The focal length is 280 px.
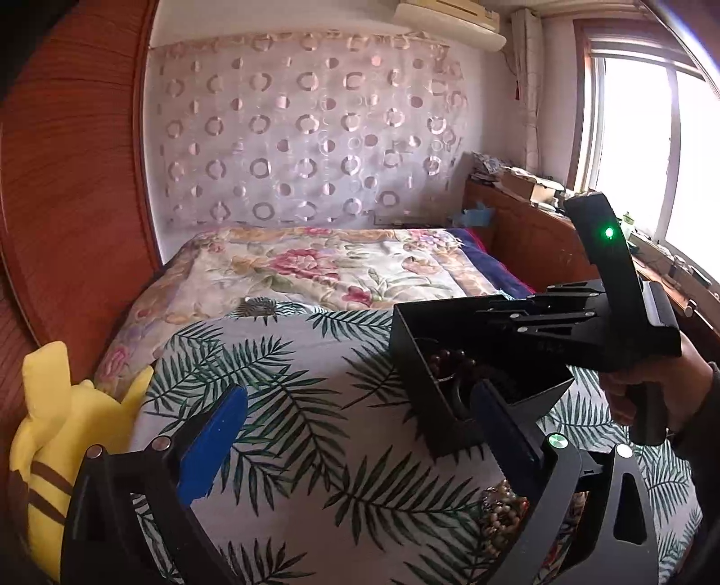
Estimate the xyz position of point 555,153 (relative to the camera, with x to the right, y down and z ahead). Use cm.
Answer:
(145.6, -113.5, 143.7)

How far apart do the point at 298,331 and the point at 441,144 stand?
207.8cm

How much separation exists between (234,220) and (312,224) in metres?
0.596

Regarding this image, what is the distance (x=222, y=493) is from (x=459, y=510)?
170mm

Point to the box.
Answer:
(414, 342)

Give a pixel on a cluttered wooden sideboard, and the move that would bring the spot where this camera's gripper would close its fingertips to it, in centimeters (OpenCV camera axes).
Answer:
[531, 220], offset (107.6, -57.3, 130.1)

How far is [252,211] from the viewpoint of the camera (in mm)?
1843

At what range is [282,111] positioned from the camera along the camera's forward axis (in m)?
1.477

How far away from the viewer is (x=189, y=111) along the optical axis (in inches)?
50.33

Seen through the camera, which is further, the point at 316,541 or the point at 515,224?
the point at 515,224

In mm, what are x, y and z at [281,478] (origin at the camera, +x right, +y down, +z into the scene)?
(-56, 124, 166)

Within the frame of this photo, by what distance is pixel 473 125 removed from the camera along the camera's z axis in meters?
1.737

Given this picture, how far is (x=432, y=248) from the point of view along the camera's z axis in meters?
1.269

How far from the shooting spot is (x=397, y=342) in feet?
0.816

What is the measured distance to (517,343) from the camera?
15.8cm

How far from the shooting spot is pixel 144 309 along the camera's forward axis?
2.144 feet

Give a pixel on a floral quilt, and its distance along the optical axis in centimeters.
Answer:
[314,265], 106.6 centimeters

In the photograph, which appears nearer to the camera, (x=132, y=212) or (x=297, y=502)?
(x=297, y=502)

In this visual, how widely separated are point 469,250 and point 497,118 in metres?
1.507

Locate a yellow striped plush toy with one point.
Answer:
(49, 431)

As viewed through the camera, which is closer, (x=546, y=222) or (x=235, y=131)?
(x=546, y=222)
